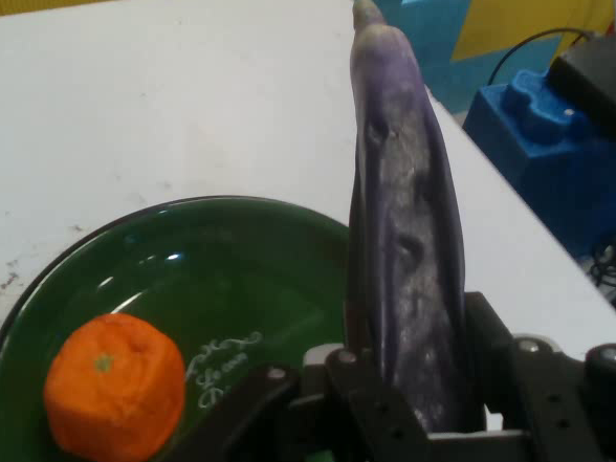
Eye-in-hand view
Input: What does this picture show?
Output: A black gripper holds a long purple eggplant beside a green plate with an orange fruit-like object on it, on a white table.
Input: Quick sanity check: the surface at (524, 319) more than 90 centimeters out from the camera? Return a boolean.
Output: false
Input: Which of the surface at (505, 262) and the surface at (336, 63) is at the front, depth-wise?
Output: the surface at (505, 262)
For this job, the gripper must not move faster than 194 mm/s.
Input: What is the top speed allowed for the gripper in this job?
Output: The gripper may move at up to 194 mm/s.
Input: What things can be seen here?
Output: Eggplant, green plate, orange fruit-like object, white table, blue object, black gripper
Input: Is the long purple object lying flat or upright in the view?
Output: Upright in the view
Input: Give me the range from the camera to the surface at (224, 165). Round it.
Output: about 44 centimeters
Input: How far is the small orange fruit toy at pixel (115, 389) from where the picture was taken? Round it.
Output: about 28 centimeters
